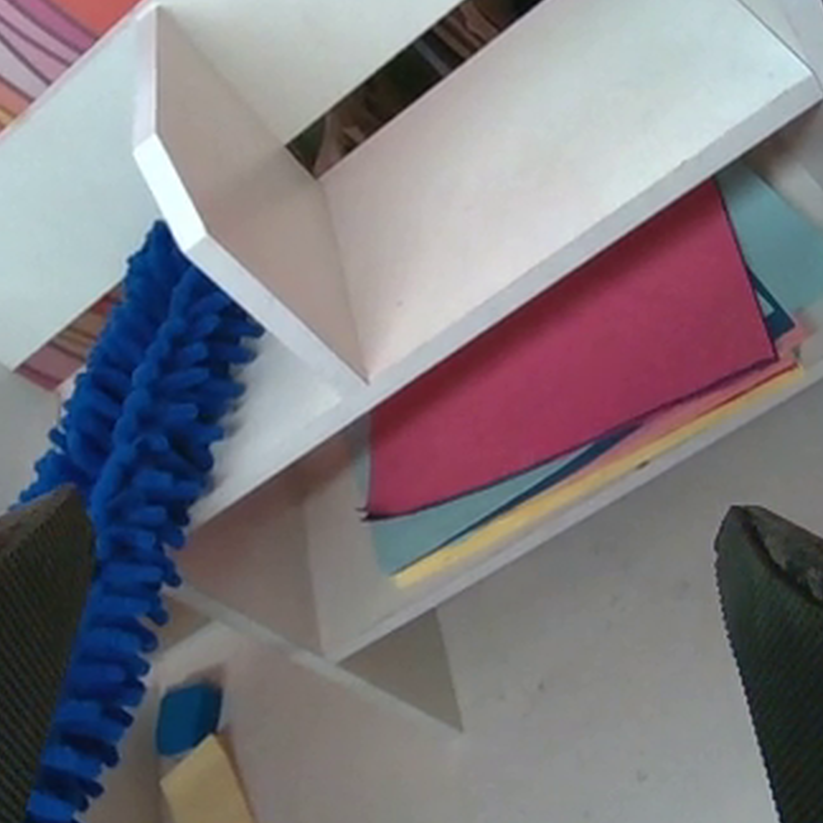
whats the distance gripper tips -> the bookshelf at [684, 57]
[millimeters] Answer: 270
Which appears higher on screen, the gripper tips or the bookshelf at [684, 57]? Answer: the bookshelf at [684, 57]
